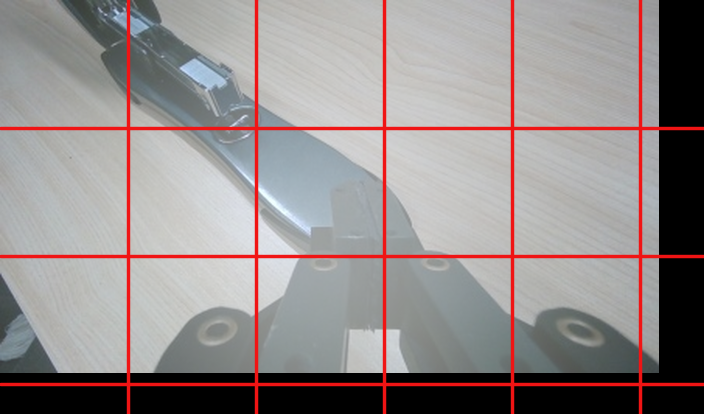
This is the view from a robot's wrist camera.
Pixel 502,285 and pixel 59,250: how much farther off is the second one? About 2.6 centimeters.
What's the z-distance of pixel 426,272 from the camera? About 6.2 centimeters.
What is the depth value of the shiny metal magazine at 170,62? About 18.4 centimeters.
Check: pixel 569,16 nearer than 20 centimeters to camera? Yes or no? No.
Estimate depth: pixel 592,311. About 13.9 centimeters.
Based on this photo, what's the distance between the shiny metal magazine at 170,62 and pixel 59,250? About 11.4 centimeters.
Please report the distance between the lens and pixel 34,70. About 26.1 centimeters.
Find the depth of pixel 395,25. About 25.7 centimeters.
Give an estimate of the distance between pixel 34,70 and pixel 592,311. About 38.6 centimeters.
